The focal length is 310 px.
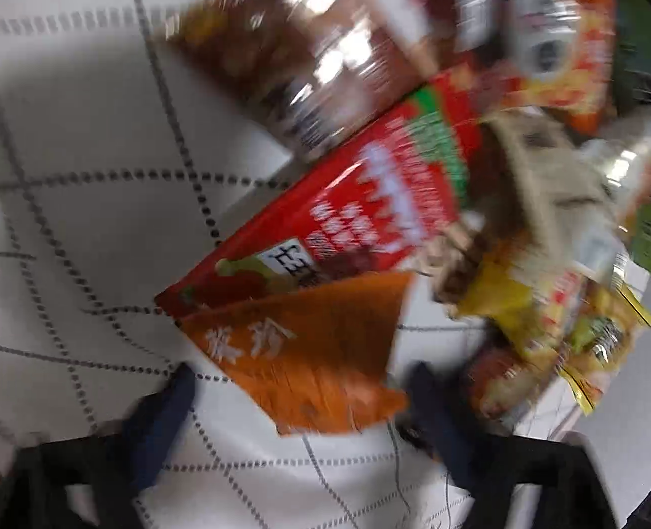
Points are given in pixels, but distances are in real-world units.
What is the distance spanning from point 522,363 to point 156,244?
198mm

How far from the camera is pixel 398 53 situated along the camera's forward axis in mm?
78

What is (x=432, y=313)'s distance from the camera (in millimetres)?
145

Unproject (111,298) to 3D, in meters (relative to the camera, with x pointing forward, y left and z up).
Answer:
(0.091, 0.077, -0.012)

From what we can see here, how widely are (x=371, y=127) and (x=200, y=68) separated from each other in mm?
54

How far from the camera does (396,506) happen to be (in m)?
0.19

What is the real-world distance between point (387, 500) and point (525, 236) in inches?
8.35

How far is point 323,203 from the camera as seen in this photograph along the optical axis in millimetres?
90

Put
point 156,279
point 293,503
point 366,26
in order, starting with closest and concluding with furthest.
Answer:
point 366,26, point 156,279, point 293,503

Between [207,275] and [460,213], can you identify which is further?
[460,213]

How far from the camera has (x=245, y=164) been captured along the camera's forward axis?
0.09 meters

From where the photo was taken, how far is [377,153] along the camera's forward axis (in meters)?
0.09

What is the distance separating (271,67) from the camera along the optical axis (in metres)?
0.07

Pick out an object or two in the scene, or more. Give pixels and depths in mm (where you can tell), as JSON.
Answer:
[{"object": "red packet", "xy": [349, 220], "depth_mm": 96}, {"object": "brown packet", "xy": [299, 64], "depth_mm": 74}, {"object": "flat orange packet", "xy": [314, 356]}]

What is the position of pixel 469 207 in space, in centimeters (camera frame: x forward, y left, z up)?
(11.3, -5.8, 2.3)

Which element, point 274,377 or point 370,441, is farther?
point 370,441

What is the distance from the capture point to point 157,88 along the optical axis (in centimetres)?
7.0

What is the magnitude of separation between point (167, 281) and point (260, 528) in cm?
16.1
